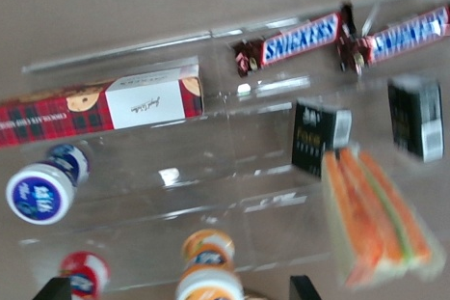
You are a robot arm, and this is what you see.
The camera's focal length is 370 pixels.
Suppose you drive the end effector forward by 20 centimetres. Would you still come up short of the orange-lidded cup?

no

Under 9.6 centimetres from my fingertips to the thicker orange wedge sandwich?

no

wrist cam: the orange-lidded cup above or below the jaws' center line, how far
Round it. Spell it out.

down: seven centimetres

